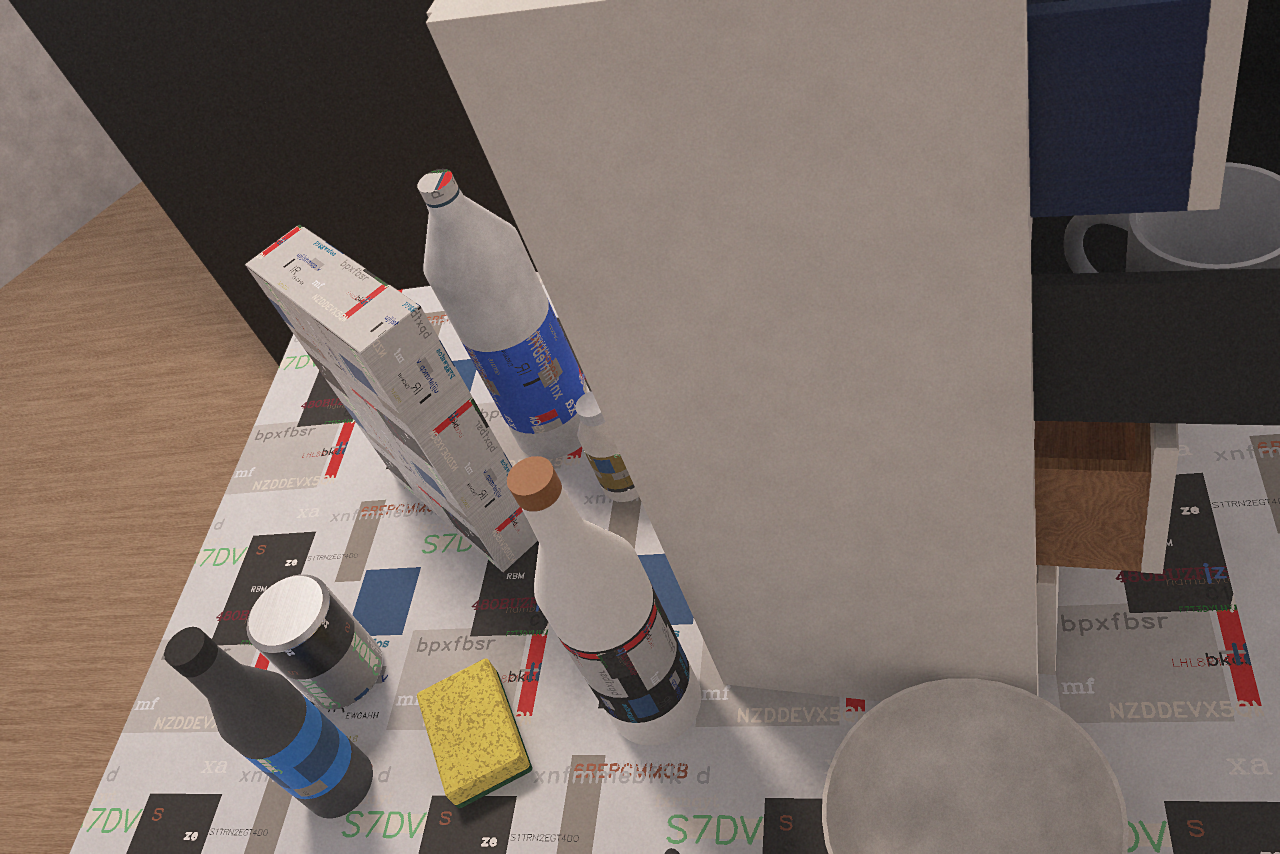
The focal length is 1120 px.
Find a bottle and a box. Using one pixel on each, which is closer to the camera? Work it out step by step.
Bottle: pixel (606, 613), depth ≈ 74.4 cm
Box: pixel (397, 388), depth ≈ 85.5 cm
Comparison: 74.4 < 85.5
Answer: bottle
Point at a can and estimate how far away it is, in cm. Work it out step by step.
Pixel: (315, 641)
Edges: (265, 591), (366, 692)
Span in the image = √((366 - 265)² + (692 - 591)²) = 143 px
True span ≈ 12.4 cm
Distance = focal length · true span / span in the image = 1120 · 12.4 / 143 = 97.1 cm
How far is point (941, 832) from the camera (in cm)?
77.7
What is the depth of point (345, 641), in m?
0.943
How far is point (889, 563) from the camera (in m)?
0.704
